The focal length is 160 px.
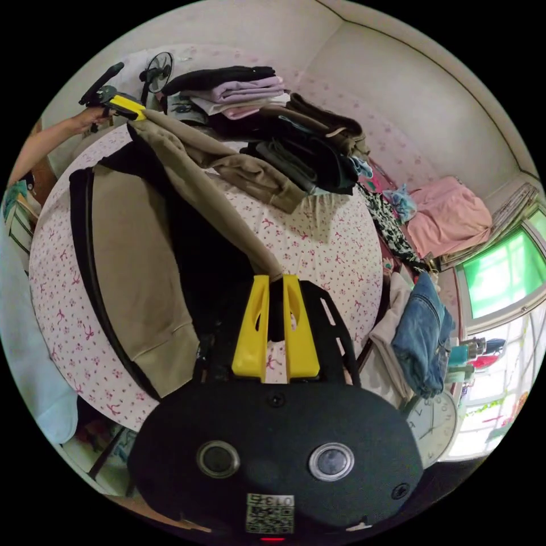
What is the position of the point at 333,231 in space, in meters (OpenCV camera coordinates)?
(0.165, -0.127, 0.419)

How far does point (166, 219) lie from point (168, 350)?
22.0 centimetres

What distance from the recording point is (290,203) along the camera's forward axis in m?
0.364

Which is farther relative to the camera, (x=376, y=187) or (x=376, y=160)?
(x=376, y=160)

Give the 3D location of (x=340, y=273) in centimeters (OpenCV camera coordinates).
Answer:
(16.4, -0.9, 37.5)

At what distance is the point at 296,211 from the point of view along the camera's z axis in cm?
39.0

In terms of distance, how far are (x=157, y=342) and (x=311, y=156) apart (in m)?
0.458

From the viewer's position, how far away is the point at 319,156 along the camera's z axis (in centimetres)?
27.5

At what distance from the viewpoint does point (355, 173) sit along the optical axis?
0.266m

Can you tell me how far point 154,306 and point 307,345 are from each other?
220 millimetres

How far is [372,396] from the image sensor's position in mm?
42

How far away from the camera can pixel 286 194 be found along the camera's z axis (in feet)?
1.164

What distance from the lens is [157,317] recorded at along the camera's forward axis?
18.3 cm

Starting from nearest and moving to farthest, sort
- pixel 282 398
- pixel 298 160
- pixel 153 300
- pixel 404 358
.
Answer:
pixel 282 398 < pixel 153 300 < pixel 404 358 < pixel 298 160

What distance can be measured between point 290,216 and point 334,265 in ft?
0.534

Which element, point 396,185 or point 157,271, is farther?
point 396,185

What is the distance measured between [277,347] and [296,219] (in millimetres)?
297

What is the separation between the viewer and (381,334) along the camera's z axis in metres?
0.289

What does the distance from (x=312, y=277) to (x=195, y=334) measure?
0.253m

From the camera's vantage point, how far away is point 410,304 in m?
0.312

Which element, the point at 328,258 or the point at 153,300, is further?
the point at 328,258

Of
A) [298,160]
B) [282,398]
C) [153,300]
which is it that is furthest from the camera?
[298,160]

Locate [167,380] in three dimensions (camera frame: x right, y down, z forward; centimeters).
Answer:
(-14.3, 13.8, 15.6)
